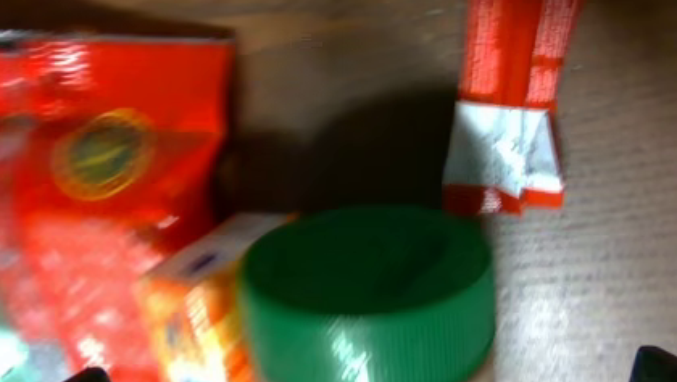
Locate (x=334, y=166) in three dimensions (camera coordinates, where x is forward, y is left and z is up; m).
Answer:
(0.167, 0.001, 0.008)

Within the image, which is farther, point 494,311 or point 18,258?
point 18,258

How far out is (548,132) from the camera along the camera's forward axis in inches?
5.17

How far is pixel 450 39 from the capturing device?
14.3cm

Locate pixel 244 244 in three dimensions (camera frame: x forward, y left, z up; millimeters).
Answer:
(150, 27, -15)

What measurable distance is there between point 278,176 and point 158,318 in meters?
0.059

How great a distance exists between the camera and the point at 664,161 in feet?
0.447

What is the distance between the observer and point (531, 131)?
13.1 centimetres

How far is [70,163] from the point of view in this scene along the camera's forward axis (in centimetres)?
16.0

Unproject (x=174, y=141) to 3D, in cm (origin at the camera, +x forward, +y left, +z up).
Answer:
(15.7, 4.8, 1.5)

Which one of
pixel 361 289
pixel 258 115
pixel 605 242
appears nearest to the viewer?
pixel 361 289

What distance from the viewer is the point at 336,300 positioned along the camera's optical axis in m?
0.114

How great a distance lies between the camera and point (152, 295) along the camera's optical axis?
0.140 m

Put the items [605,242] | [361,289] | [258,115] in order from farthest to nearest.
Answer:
1. [258,115]
2. [605,242]
3. [361,289]

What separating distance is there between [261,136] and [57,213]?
66mm

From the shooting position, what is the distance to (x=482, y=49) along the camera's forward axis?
130 mm

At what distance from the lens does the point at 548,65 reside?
0.125 m

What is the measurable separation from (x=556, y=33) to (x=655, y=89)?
0.033 meters

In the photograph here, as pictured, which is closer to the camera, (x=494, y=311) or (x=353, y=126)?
(x=494, y=311)

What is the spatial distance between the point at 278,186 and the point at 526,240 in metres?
0.081

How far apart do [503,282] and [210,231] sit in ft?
0.314

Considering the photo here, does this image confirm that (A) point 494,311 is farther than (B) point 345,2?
No

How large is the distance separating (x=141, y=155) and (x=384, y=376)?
97mm
